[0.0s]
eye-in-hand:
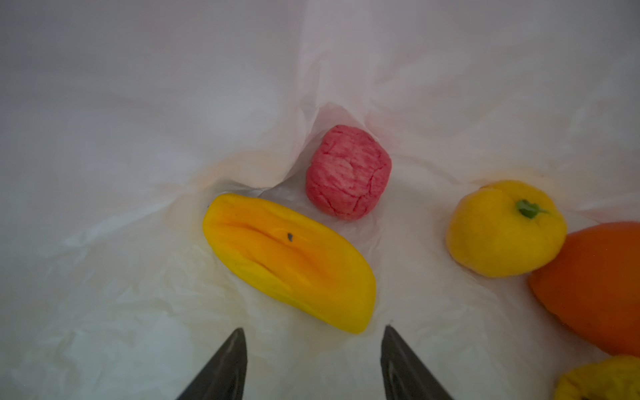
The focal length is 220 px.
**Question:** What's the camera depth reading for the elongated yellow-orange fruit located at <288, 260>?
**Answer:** 145 millimeters.

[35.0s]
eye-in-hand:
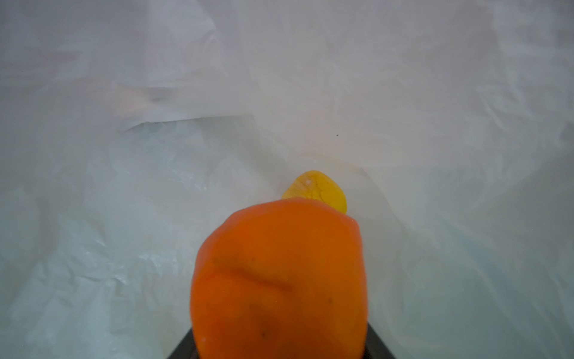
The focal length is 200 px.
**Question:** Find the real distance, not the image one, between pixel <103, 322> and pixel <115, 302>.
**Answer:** 14 millimeters.

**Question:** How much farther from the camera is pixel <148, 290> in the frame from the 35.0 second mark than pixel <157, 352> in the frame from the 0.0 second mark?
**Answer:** 25 millimeters.

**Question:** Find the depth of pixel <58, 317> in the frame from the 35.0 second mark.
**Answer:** 147 millimeters.

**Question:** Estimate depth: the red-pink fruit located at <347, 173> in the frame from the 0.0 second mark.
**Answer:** 159 millimeters.

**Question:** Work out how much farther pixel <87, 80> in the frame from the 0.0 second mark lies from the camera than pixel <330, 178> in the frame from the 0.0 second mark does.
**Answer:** 111 millimeters.

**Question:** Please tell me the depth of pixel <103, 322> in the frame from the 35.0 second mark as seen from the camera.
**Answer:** 150 millimeters.

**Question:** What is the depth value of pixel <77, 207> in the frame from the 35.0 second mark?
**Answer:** 176 millimeters.

